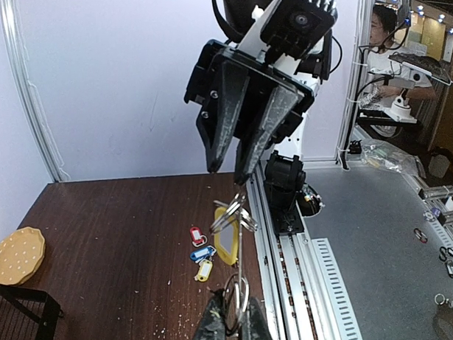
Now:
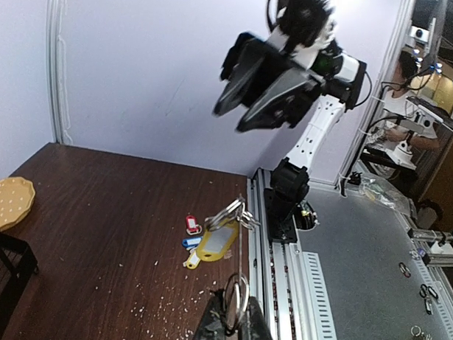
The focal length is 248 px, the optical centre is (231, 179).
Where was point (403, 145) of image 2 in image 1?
[399, 101]
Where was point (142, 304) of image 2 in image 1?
[163, 326]
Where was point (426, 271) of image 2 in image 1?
[443, 231]
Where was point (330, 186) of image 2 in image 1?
[330, 162]
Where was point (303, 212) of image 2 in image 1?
[307, 197]
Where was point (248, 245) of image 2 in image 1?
[255, 244]
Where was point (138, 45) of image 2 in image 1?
[105, 70]
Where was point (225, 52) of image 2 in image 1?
[192, 55]
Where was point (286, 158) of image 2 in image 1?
[275, 152]
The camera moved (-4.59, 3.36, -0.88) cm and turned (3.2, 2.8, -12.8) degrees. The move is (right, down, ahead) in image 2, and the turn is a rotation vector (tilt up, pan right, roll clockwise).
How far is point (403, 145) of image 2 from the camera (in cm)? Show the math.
In image 1: (399, 101)
Lens distortion: too large to triangulate
Estimated depth: about 112.0 cm
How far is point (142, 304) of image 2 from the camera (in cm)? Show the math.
In image 1: (163, 326)
Lens distortion: too large to triangulate
Estimated depth: about 36.3 cm
